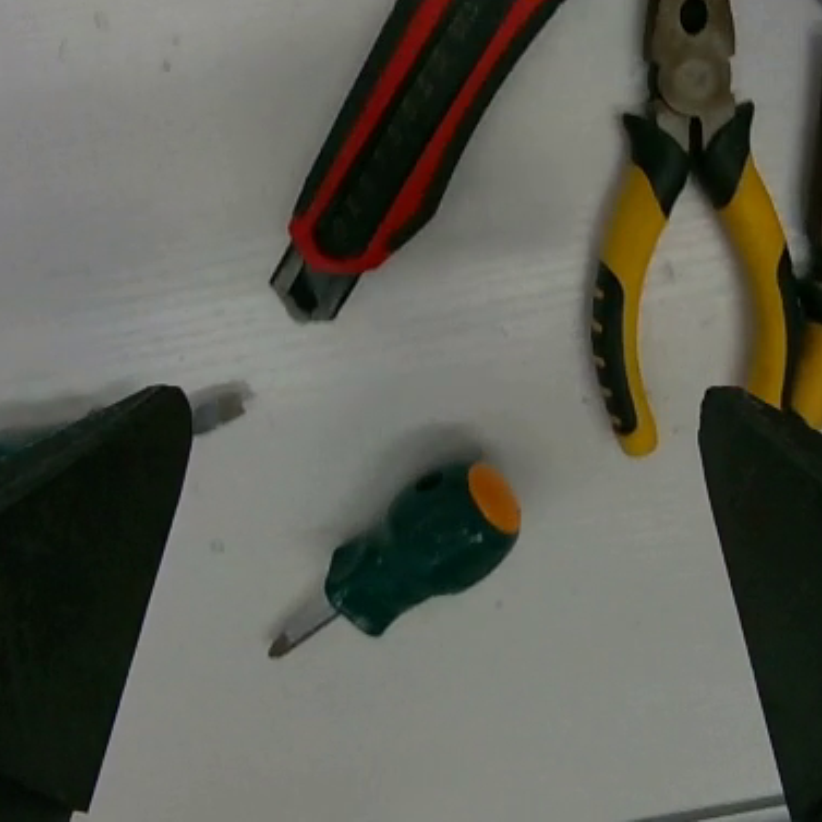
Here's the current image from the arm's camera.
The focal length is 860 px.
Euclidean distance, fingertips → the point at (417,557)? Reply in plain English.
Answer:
Looks like 0.096 m.
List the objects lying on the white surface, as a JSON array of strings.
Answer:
["red and black utility knife", "yellow and black pliers", "short green screwdriver with an orange end", "partly hidden tool with a grey metal tip", "partly visible black and yellow tool"]
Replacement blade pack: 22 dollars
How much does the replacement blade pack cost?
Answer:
22 dollars
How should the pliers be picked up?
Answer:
By the yellow and black handles
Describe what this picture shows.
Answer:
Several hand tools, including a utility knife, pliers and a short screwdriver, lie on a white surface between two dark gripper fingers.
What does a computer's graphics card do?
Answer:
It produces the images that are shown on the screen.
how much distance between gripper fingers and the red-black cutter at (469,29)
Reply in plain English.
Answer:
Estimated at 0.097 m.
